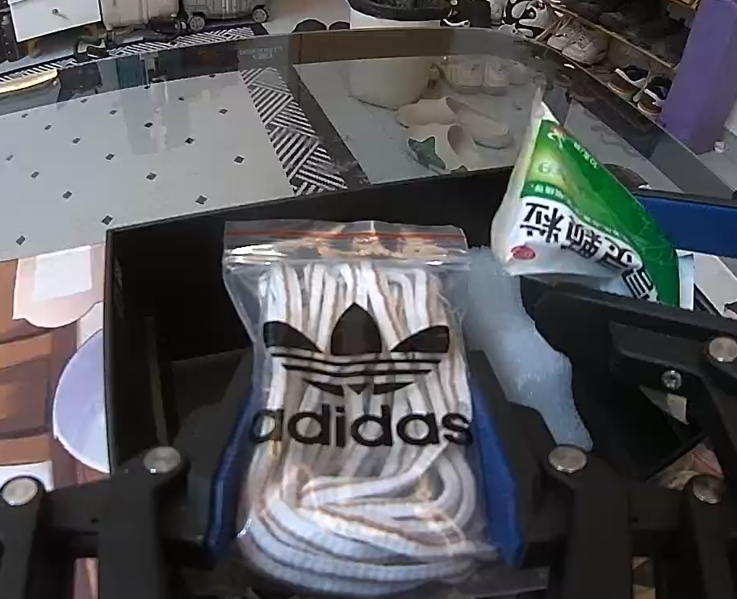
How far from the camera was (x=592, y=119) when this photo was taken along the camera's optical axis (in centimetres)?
39.6

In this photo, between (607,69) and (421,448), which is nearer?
(421,448)

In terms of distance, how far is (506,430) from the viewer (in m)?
0.091

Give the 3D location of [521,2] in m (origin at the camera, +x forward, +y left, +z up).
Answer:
(1.709, -0.645, 1.204)

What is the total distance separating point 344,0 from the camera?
186.9 cm

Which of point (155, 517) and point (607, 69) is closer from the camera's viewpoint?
point (155, 517)

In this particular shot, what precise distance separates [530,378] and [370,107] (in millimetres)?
311

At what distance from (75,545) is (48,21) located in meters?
1.923

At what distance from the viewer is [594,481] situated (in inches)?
2.92

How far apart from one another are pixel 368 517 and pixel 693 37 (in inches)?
60.11

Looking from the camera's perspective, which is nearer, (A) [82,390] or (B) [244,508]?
(B) [244,508]

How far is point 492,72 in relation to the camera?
454 mm

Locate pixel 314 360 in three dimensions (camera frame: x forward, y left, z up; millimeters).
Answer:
(104, 11, -13)

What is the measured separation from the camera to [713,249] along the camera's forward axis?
0.133m

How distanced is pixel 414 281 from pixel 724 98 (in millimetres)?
1604

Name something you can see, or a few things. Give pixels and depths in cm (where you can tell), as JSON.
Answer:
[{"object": "glass table", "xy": [85, 152]}, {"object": "open black box", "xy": [140, 315], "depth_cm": 15.6}, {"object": "trash bin", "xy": [389, 16], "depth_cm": 99.4}]

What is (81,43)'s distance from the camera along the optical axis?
1.390 metres

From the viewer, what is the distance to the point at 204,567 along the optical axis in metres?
0.070
